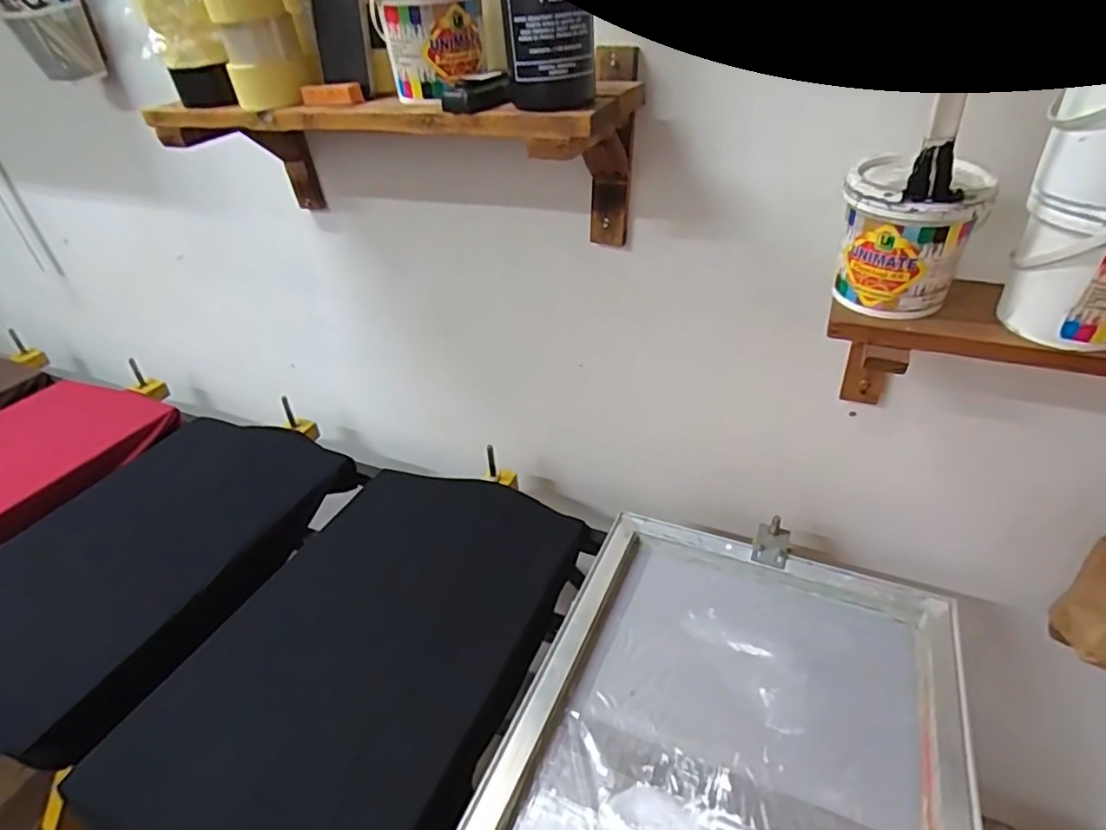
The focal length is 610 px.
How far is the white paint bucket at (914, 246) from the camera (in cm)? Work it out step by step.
Edge pixels: (843, 197), (996, 197)
Physical size ≈ 15.3 cm
Size in the image = 996 - 843 = 153 px
Distance from the camera = focal length × physical size / size in the image = 610 × 15.3 / 153 = 61.0 cm
